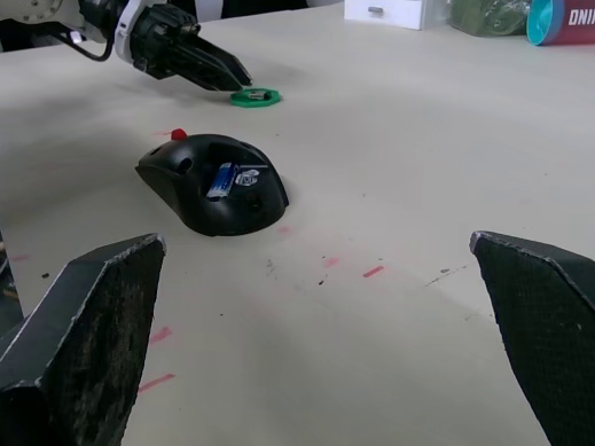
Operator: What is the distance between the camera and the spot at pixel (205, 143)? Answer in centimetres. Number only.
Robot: 25.3
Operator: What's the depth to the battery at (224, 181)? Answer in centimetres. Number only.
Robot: 23.7
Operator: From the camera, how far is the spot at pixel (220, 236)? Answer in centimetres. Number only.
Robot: 23.0
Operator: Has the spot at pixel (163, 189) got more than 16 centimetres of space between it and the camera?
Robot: Yes.
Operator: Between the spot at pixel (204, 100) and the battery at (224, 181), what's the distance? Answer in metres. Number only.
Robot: 0.213
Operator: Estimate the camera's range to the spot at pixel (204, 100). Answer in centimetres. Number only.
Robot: 42.0
